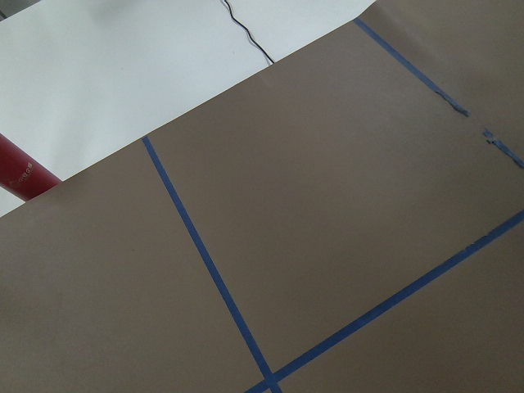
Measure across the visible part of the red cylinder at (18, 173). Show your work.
Physical size: about 5.9 cm
Edge pixels: (7, 188), (31, 157)
Apparent size = sqrt((31 - 7)^2 + (188 - 157)^2) = 39 px
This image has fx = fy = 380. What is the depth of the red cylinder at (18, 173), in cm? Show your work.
Depth = focal length * physical size / apparent size = 380 * 5.9 / 39 = 57.5 cm
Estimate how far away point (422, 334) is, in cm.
41.3
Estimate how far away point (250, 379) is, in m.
0.420
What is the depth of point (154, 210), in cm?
53.8
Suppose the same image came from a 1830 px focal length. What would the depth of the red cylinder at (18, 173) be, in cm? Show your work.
Depth = focal length * physical size / apparent size = 1830 * 5.9 / 39 = 276.8 cm
